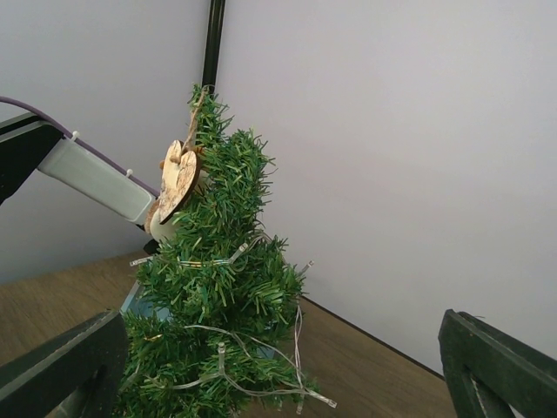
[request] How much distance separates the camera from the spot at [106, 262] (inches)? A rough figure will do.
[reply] 34in
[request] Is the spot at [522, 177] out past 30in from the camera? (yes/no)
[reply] No
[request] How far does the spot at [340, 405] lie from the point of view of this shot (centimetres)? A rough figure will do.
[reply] 59cm
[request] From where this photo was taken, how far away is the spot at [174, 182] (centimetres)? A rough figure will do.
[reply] 31cm
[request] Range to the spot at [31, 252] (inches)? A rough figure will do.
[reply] 32in
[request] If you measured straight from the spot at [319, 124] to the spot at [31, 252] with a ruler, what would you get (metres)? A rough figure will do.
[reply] 0.76m
